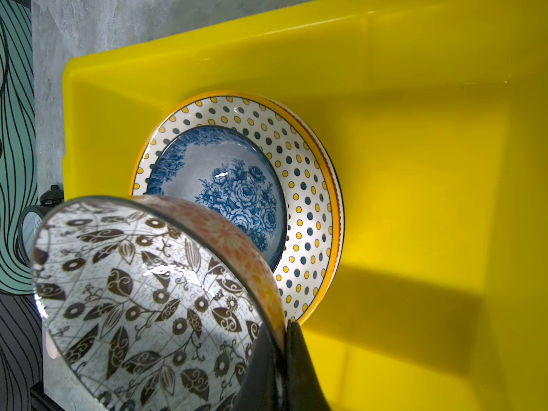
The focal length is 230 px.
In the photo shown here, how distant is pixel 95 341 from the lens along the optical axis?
123 millimetres

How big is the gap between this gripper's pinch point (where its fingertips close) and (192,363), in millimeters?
73

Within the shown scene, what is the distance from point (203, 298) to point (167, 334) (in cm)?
2.7

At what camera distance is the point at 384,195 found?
0.637ft

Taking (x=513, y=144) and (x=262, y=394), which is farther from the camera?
(x=513, y=144)

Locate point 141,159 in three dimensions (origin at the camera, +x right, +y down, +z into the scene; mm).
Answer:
(-126, -42, 224)

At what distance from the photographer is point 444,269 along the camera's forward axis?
18.1cm

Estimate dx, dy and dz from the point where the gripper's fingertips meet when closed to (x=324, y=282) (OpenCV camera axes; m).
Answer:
(0.036, 0.003, 0.074)

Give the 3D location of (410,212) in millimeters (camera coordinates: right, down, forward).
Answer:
(112, 5, 188)

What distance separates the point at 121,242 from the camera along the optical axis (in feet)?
0.399

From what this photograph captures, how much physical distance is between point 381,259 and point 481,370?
0.097m

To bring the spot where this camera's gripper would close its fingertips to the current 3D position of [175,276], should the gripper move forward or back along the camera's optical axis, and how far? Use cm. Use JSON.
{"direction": "forward", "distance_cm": 4.8}

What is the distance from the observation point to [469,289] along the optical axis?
0.576 ft

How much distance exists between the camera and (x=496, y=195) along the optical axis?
0.163 m

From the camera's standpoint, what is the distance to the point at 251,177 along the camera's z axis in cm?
19.5

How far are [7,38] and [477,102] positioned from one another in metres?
0.697

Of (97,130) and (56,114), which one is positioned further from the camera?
(56,114)

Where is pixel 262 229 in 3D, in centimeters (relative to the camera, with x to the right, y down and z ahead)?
(-0.9, 1.9, 19.6)

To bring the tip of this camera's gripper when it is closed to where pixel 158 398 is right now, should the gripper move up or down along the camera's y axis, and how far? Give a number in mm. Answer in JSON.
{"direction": "down", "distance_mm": 45}

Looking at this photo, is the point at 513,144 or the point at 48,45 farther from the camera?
the point at 48,45

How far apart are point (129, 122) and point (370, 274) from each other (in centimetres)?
28.3

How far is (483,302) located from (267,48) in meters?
0.228

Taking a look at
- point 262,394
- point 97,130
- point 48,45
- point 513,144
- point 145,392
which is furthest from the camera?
point 48,45

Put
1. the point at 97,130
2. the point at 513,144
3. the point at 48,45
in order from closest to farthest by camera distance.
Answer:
the point at 513,144 → the point at 97,130 → the point at 48,45

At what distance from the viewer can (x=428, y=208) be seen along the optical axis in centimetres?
18.2

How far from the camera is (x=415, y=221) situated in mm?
186
